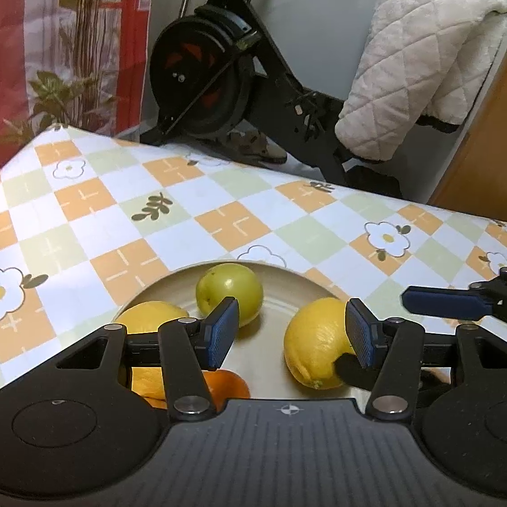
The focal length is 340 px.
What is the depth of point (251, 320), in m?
0.225
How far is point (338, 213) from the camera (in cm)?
38.0
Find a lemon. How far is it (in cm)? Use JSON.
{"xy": [315, 337], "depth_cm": 19.2}
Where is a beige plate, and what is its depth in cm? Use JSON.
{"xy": [254, 357], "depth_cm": 22.2}
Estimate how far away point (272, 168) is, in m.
1.315
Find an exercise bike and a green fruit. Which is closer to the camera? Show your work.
Exercise bike: at (207, 86), depth ≈ 104.8 cm
Green fruit: at (227, 279), depth ≈ 21.5 cm
Depths: 21.5 < 104.8
Closer: green fruit
